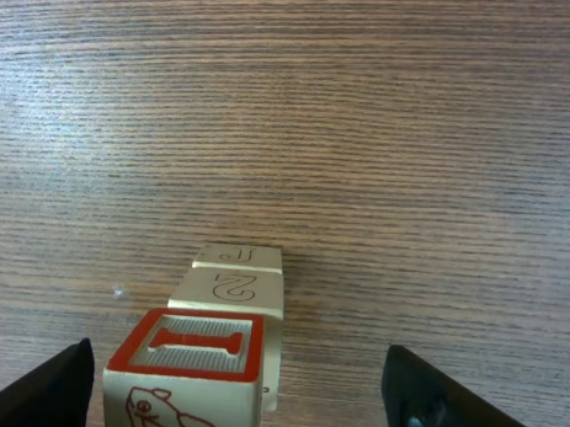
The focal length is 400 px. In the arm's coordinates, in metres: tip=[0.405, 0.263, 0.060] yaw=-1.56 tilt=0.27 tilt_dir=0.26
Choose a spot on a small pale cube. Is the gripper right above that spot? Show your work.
Small pale cube: at (214, 288)
Going straight down, the gripper lands at: (236, 364)
Gap right in the image ≈ -0.008 m
Gap up in the image ≈ 0.012 m
Image right, in the arm's axes = (cos(yaw), sin(yaw)) = (cos(-1.56), sin(-1.56)) = (0.011, -1.000)
Image up, in the arm's axes = (-sin(yaw), cos(yaw)) = (1.000, 0.011)
Move = gap right × image right + gap up × image up = -0.008 × (0.011, -1.000) + 0.012 × (1.000, 0.011) = (0.012, 0.008) m
Goal = tip + move = (0.405, 0.263) + (0.012, 0.008) = (0.417, 0.271) m
Distance to move = √(0.012² + 0.008²) = 0.014 m
Lined up (within 0.02 m)? 0.014 < 0.02, so yes
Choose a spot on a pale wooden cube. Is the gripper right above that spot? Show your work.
Pale wooden cube: at (182, 372)
Going straight down, the gripper lands at: (236, 364)
Gap right in the image ≈ -0.009 m
Gap up in the image ≈ 0.009 m
Image right, in the arm's axes = (cos(yaw), sin(yaw)) = (cos(-1.56), sin(-1.56)) = (0.011, -1.000)
Image up, in the arm's axes = (-sin(yaw), cos(yaw)) = (1.000, 0.011)
Move = gap right × image right + gap up × image up = -0.009 × (0.011, -1.000) + 0.009 × (1.000, 0.011) = (0.009, 0.009) m
Goal = tip + move = (0.405, 0.263) + (0.009, 0.009) = (0.414, 0.272) m
Distance to move = √(0.009² + 0.009²) = 0.013 m
Lined up (within 0.02 m)? 0.013 < 0.02, so yes
